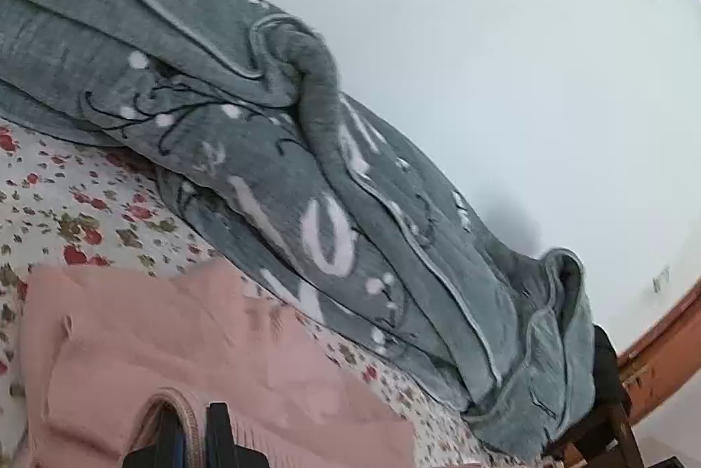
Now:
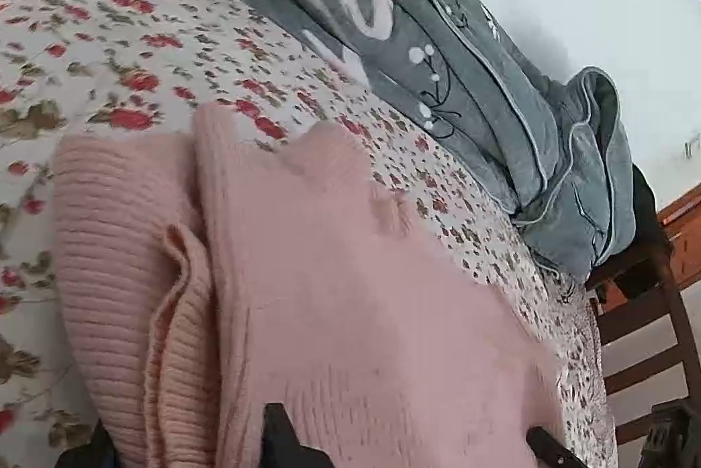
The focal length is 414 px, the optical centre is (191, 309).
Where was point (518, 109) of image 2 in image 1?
[474, 322]
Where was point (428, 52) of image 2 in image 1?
[387, 281]
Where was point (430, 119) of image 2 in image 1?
[382, 343]
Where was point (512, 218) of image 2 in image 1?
[463, 415]
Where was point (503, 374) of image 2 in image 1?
out of view
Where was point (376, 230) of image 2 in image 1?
out of view
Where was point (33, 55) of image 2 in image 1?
out of view
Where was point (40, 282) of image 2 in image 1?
out of view
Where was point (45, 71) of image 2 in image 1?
out of view
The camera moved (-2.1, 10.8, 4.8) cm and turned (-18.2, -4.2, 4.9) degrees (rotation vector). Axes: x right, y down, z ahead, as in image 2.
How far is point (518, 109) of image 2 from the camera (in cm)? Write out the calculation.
In image 1: (474, 322)
Lens distortion: too large to triangulate
Depth ~ 38.1 cm
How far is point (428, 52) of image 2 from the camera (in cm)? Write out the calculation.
In image 1: (387, 281)
Lens distortion: too large to triangulate
Depth ~ 35.9 cm
